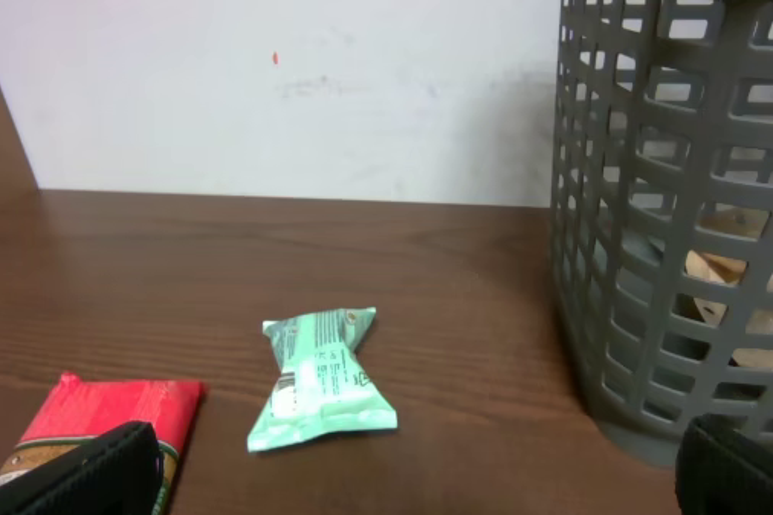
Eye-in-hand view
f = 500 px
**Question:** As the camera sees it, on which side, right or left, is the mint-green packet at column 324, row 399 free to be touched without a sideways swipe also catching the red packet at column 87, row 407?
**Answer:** Right.

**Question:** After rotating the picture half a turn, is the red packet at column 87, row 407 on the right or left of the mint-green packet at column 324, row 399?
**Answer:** Right.

